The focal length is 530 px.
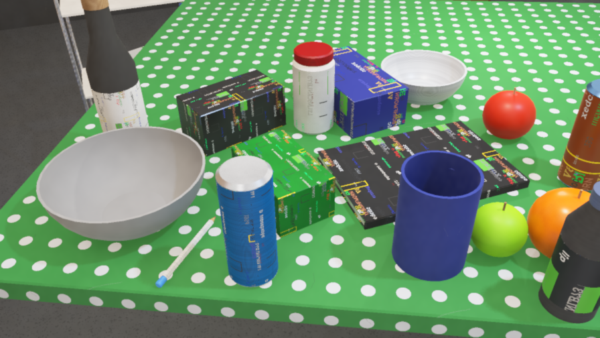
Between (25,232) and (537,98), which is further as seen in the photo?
(537,98)

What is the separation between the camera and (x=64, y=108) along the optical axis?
2.550 metres

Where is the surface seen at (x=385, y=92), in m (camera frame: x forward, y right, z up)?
(0.755, 0.122, 0.109)

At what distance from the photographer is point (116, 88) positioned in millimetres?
652

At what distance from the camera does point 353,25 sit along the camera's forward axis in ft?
3.731

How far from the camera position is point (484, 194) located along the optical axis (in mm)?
651

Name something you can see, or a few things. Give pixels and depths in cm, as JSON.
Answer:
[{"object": "pencil", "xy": [184, 253], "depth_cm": 57.8}, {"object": "box", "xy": [232, 110], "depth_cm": 73.1}, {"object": "can", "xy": [248, 219], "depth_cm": 48.8}, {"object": "jar", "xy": [313, 87], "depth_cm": 73.1}]

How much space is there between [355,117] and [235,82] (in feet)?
0.612

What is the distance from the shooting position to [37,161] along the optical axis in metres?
2.189

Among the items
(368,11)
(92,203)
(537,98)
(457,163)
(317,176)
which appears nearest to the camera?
(457,163)

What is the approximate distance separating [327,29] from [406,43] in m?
0.176

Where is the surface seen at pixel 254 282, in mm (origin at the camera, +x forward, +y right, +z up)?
(538, -47, -116)

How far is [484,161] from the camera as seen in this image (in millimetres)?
700

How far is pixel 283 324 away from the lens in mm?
1505

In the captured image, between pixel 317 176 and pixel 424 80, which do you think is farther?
pixel 424 80

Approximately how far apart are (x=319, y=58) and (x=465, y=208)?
1.022ft

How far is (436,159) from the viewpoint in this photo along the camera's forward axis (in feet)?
1.805

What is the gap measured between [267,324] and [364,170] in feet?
3.106
